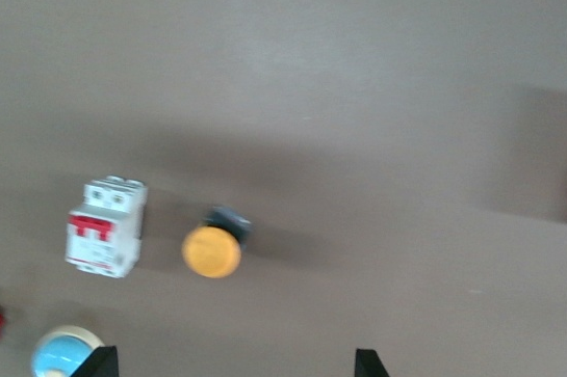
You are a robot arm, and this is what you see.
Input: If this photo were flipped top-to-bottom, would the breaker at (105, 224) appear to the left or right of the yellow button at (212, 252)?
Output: left
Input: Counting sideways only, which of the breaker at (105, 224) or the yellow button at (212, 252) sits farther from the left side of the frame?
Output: the yellow button
